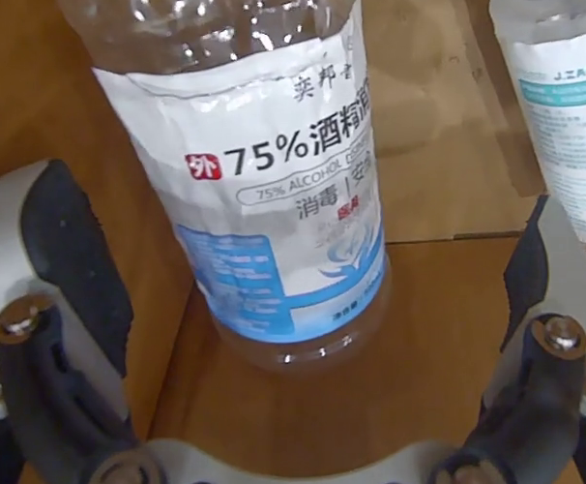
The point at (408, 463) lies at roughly 0.07 m from the camera.
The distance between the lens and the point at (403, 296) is 0.20 m.
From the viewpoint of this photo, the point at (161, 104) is 0.09 m away.
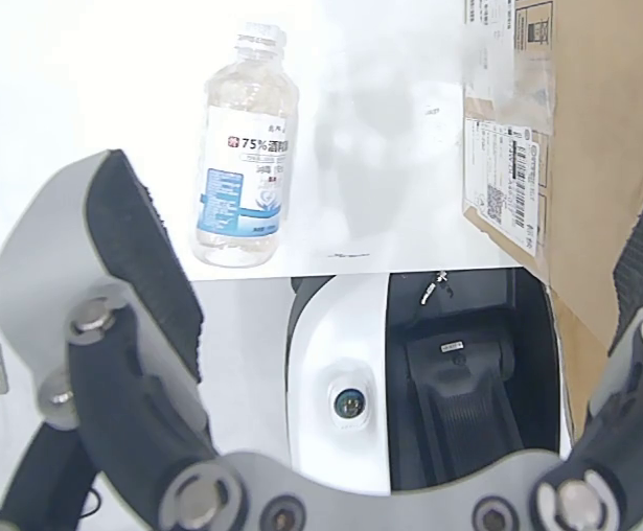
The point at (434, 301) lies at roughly 0.90 m from the camera.
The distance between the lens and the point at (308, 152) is 0.42 m.
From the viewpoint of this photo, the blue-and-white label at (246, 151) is 0.36 m away.
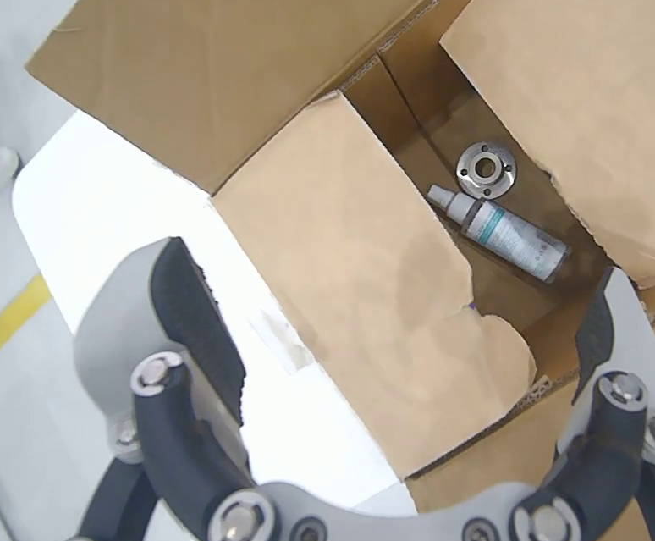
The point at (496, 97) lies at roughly 0.26 m from the camera.
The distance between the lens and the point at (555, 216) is 0.35 m.
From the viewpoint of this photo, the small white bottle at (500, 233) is 0.34 m away.
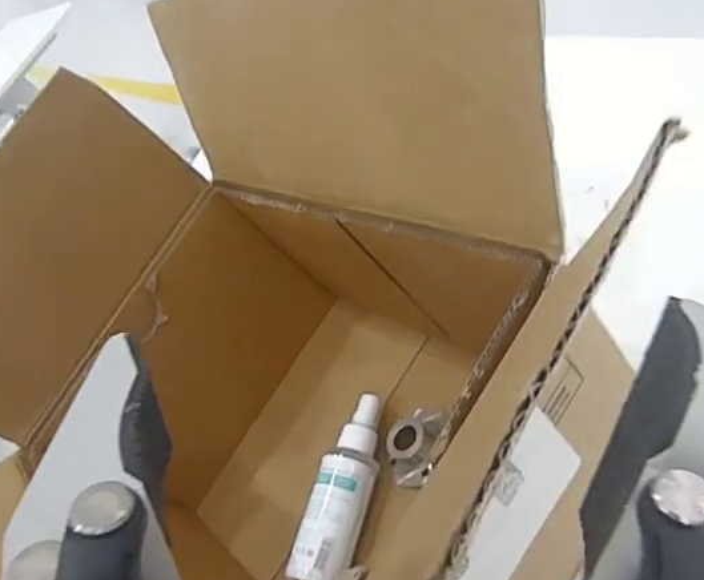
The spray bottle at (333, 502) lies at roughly 0.41 m from the camera.
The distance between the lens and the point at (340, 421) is 0.49 m.
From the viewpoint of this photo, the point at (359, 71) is 0.29 m away.
